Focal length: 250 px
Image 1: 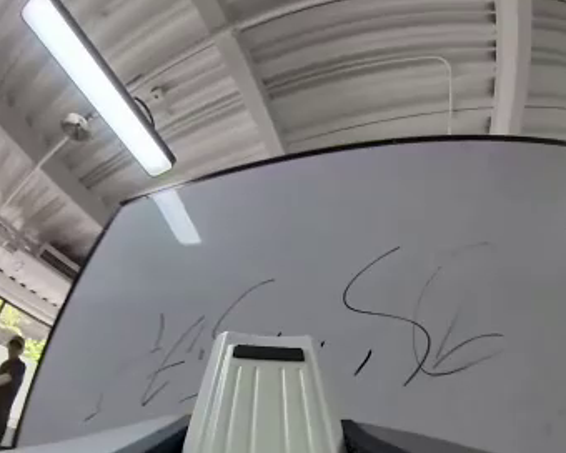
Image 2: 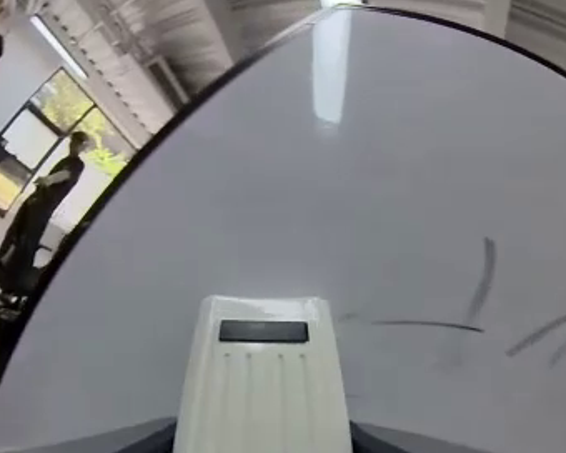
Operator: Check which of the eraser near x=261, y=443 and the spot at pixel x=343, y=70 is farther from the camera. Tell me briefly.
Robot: The farther one is the spot at pixel x=343, y=70.
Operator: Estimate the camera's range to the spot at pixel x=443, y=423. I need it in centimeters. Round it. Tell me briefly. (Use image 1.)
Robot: Estimated at 14 centimeters.
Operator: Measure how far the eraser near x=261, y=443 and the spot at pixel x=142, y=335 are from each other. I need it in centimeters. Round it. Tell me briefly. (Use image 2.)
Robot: About 10 centimeters.
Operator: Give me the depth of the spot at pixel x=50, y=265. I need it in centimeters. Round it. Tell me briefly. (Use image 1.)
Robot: Approximately 209 centimeters.
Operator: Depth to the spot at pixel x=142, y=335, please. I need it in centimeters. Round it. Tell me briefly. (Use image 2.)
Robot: I'd say 12 centimeters.
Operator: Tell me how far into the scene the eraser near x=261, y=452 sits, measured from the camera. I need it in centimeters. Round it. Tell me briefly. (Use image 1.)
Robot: It's about 6 centimeters away.
